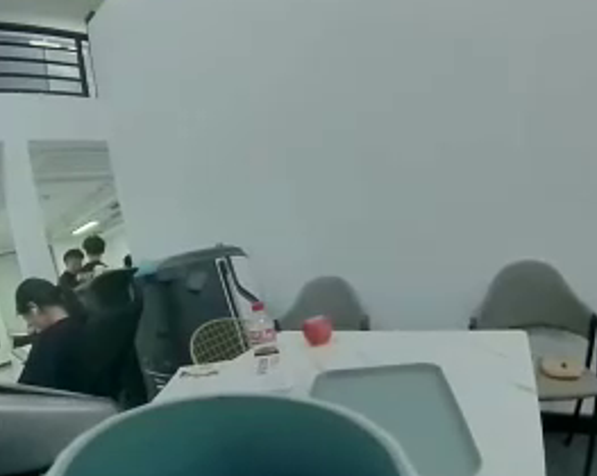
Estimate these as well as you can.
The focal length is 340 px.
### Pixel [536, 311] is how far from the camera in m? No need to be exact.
1.3 meters

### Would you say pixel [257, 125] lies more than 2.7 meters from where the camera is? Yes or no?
No

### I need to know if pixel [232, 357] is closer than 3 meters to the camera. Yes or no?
Yes

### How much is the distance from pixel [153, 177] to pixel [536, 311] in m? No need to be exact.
2.6 meters

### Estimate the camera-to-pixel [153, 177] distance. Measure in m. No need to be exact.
2.6 meters

